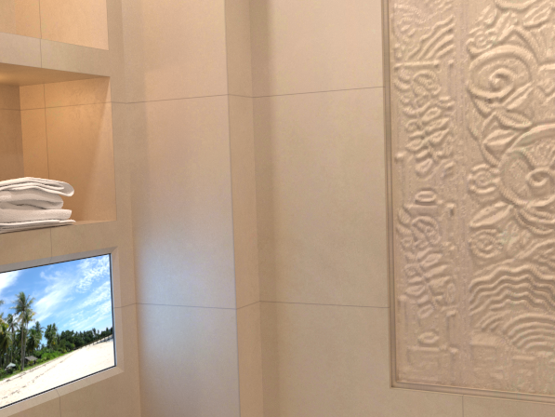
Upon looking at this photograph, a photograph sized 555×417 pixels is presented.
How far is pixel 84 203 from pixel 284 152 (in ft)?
2.17

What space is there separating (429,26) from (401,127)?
29cm

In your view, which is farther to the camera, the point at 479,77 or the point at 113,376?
the point at 113,376

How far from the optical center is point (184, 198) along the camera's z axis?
99.7 inches

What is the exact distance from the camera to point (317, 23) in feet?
8.09

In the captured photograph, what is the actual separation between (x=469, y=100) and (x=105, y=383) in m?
1.36

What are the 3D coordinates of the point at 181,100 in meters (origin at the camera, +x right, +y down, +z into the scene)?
(-0.29, -0.33, 2.51)

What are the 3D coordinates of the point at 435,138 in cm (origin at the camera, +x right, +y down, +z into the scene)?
(45, -20, 236)

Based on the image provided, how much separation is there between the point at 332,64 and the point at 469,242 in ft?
2.14

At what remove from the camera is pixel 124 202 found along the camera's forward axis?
102 inches

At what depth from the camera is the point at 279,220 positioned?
2.56 m

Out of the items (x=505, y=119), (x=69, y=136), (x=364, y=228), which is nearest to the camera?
(x=505, y=119)

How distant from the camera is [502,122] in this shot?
7.45 ft

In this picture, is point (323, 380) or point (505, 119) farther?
point (323, 380)

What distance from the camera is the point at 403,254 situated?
7.93 feet

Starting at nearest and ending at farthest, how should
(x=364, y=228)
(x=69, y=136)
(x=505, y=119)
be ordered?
(x=505, y=119) → (x=364, y=228) → (x=69, y=136)

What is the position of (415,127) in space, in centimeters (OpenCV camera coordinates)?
(39, -23, 238)

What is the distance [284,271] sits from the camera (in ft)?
8.40

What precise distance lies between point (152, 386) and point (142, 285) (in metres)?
0.33

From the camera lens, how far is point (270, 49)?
8.33ft

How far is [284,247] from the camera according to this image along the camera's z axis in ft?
8.39

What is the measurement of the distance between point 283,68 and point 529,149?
30.0 inches

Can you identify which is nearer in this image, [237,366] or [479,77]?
[479,77]
